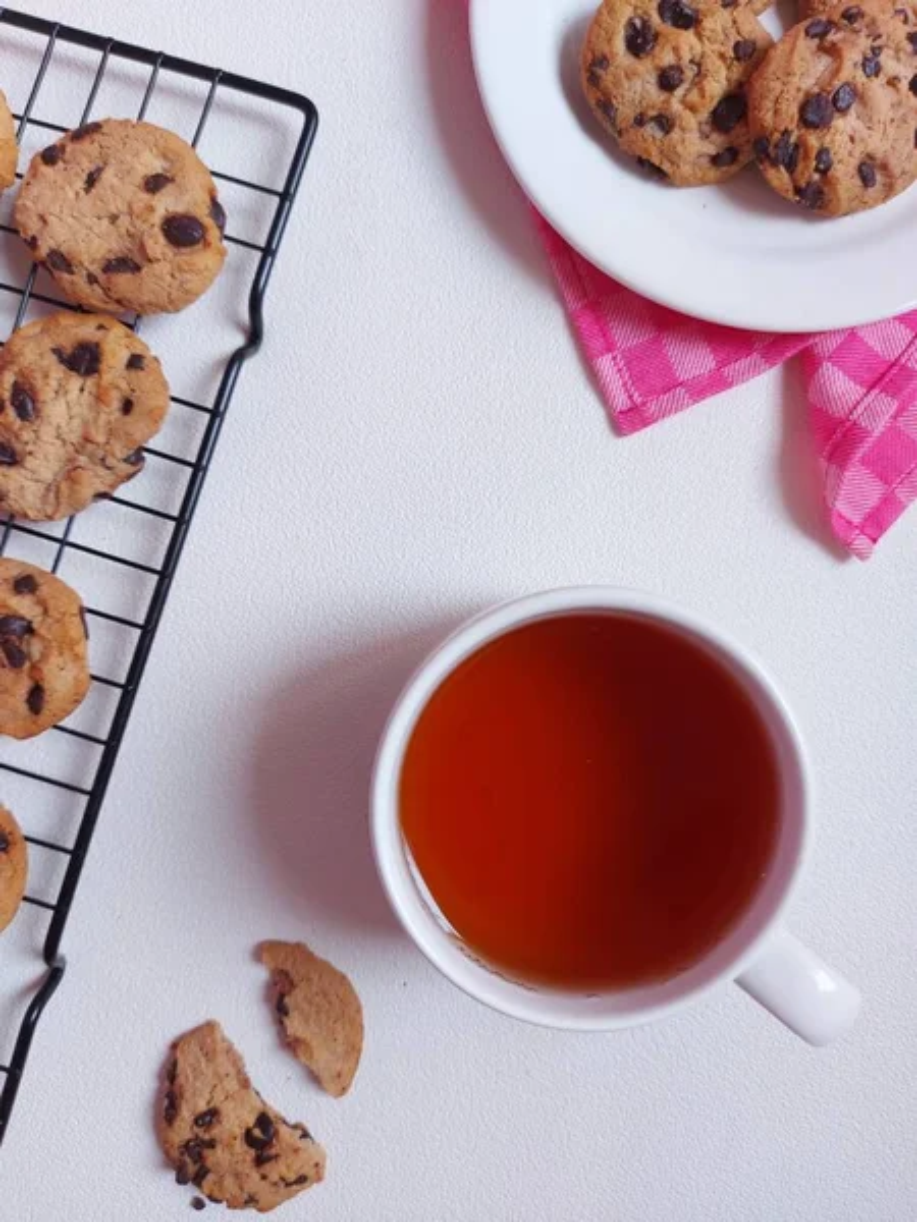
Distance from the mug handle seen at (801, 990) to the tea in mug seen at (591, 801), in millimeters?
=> Around 59 millimeters, point to point.
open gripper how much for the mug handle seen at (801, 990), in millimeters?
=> Around 14 millimeters across.
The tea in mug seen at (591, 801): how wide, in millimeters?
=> roughly 81 millimeters
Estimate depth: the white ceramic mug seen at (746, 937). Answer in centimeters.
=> Roughly 44.8 centimeters from the viewpoint.
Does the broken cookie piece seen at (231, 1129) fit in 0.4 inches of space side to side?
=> no
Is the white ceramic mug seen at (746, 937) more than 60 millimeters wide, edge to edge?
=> yes
